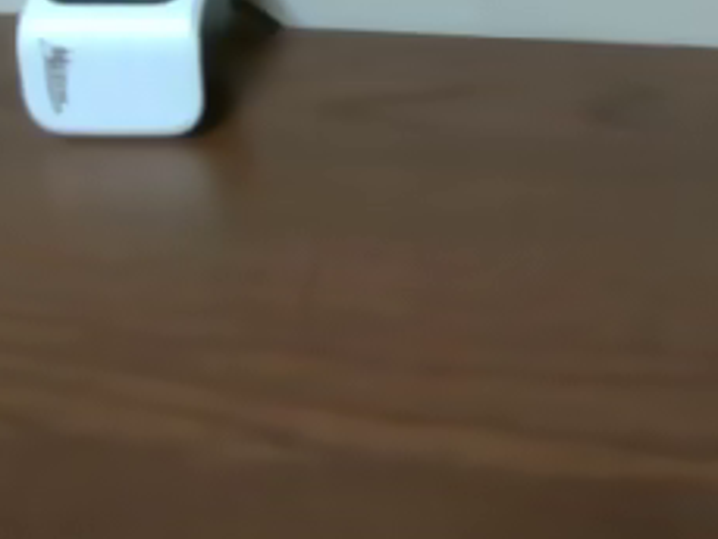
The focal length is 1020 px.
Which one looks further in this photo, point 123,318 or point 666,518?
point 123,318

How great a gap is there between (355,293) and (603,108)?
0.203m

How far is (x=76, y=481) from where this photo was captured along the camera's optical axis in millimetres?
335

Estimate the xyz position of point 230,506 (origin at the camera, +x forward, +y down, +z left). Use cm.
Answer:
(32.2, 7.2, 3.8)

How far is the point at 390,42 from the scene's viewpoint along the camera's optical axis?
61.1cm

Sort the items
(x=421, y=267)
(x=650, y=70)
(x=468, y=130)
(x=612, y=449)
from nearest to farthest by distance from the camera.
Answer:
(x=612, y=449)
(x=421, y=267)
(x=468, y=130)
(x=650, y=70)

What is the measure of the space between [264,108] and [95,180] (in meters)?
0.102

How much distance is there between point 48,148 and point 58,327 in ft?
0.492

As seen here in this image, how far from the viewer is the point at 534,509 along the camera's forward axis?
312 mm

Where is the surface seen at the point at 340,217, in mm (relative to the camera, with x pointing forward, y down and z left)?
(453, -23, 7)

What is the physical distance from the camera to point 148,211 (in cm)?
46.3

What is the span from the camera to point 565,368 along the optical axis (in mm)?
363

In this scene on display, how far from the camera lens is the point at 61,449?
346mm

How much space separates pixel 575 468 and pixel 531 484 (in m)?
0.016

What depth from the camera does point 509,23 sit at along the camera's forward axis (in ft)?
1.971

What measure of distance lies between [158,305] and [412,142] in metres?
0.163

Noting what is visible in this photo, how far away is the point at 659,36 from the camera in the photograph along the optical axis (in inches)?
23.07

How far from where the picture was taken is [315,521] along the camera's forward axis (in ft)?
1.033

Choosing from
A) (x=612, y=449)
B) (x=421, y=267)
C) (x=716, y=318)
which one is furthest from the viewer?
(x=421, y=267)

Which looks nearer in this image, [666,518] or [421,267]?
[666,518]

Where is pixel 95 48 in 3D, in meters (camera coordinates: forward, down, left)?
(0.493, -0.106, 0.124)

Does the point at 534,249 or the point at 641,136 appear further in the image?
the point at 641,136
